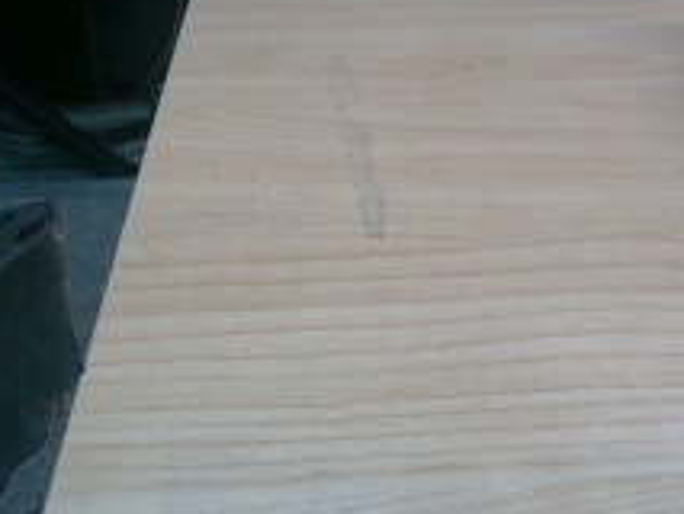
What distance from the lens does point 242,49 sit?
34.1cm

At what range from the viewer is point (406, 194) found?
244 millimetres

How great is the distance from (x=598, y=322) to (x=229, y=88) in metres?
0.189

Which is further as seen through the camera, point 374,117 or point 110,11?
point 110,11

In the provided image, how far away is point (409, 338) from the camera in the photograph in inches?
7.48

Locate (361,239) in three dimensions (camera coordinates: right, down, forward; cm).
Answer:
(0.6, -0.6, 22.3)

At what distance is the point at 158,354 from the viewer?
0.602ft

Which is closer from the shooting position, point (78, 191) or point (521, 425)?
point (521, 425)

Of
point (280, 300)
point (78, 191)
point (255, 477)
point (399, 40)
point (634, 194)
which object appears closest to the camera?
point (255, 477)

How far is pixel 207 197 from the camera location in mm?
239

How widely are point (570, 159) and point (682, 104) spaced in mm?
80

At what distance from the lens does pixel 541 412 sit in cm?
17.1

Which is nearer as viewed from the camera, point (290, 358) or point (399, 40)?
point (290, 358)

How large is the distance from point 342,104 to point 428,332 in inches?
5.37

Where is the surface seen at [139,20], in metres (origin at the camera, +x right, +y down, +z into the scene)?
(-0.374, -0.437, 1.260)

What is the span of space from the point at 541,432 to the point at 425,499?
0.034 m

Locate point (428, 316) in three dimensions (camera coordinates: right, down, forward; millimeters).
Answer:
(24, 16, 197)

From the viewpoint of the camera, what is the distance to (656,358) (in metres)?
0.185

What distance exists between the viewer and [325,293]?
0.666ft

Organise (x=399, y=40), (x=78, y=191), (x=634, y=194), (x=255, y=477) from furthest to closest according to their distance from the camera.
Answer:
(x=78, y=191)
(x=399, y=40)
(x=634, y=194)
(x=255, y=477)

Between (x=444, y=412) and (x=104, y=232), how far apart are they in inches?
40.48

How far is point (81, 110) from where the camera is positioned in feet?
4.369

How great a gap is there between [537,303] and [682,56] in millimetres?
219
